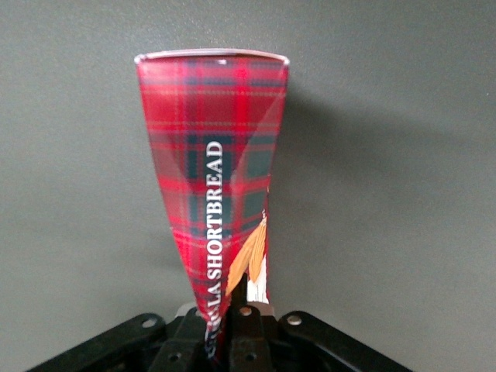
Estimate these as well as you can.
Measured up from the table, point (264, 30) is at zero inches.
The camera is seven inches above the table.
